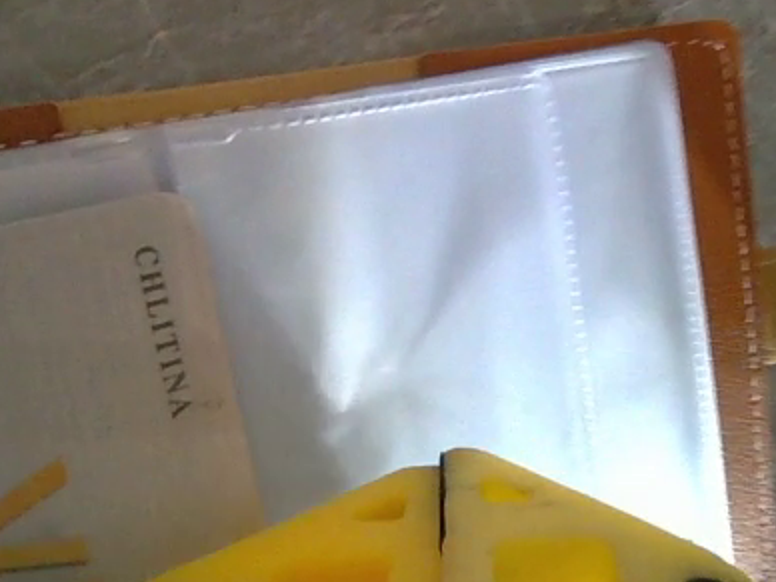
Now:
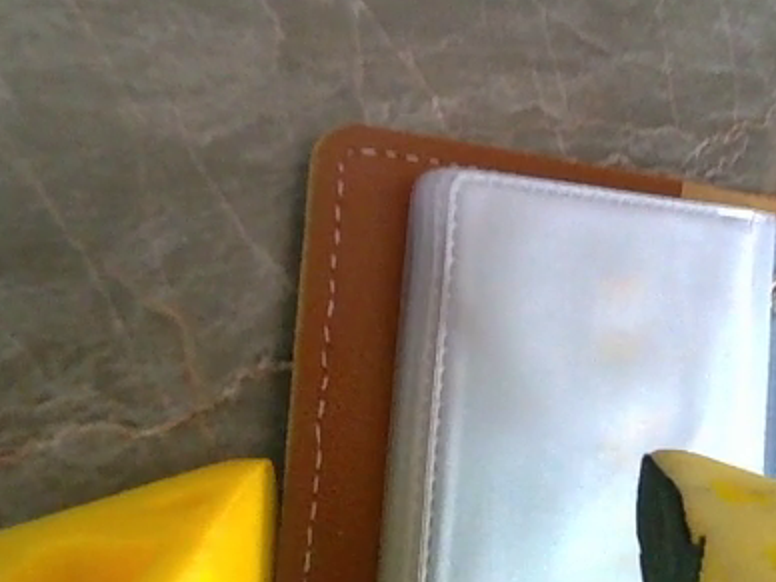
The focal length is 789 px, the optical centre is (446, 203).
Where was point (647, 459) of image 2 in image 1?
on the gripper
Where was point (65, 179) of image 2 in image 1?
out of view
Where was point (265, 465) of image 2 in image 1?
on the gripper
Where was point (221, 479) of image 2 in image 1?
on the gripper
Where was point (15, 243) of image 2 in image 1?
out of view
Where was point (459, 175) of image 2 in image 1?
out of view
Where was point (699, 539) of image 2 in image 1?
on the gripper
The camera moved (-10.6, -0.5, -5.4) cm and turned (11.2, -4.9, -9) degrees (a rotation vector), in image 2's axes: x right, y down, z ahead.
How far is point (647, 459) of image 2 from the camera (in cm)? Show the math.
In image 1: it moves with the camera, so can't triangulate
Depth ~ 8.8 cm
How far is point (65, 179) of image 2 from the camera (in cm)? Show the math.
In image 1: out of view, so can't triangulate
Depth ~ 9.0 cm
